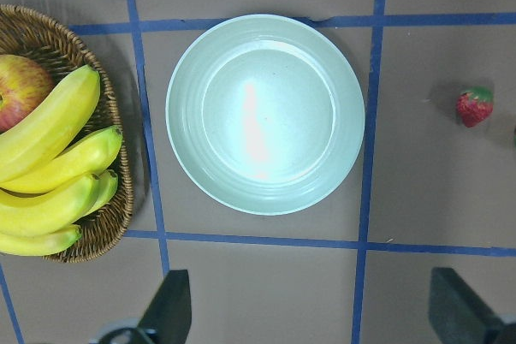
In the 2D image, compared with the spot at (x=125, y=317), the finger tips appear higher.
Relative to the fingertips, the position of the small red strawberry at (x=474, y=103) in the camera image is higher.
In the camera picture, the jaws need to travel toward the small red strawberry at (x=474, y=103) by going up.
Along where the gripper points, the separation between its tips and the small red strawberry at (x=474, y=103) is 22 cm.
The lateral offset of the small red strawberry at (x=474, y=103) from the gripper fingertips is 16 cm right.
